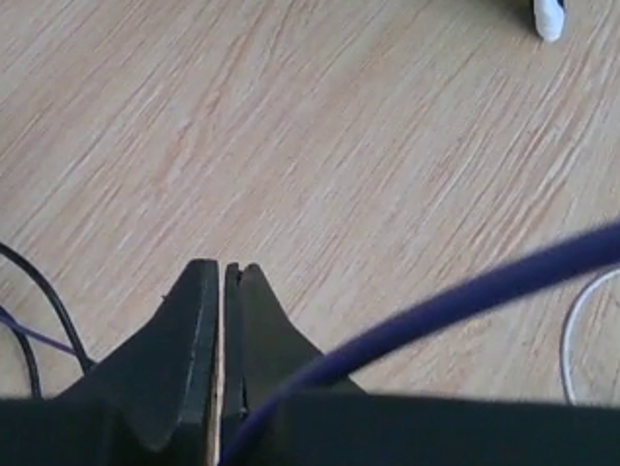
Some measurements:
**What's the distance from my viewpoint to the point at (534, 329)? Use centimetres.**
28.8 centimeters

**From the camera's point of view, is the point at (212, 183) or the point at (532, 30) farther away?**
the point at (532, 30)

**What depth would a depth sensor at the camera report for the point at (484, 171)? Use centimetres.**
30.9 centimeters

**Of the point at (114, 337) and the point at (480, 173), which is a longer way from the camera?**
the point at (480, 173)

**Please report the distance between the lens and the point at (263, 224). Use centimetres.**
27.2 centimeters

**Could you work out the distance between the point at (534, 329) and the point at (263, 224)? Use centimetres.**
10.5 centimeters

